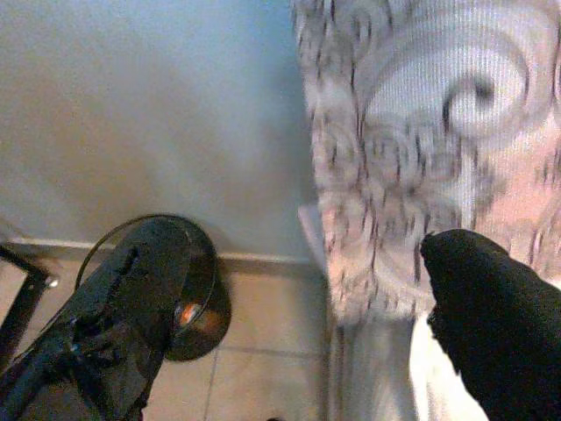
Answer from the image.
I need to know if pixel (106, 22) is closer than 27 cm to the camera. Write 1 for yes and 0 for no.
0
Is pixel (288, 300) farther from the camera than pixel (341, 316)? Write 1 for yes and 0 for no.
1
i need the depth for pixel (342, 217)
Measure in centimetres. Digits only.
18.4
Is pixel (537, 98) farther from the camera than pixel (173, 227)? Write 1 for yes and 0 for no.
1
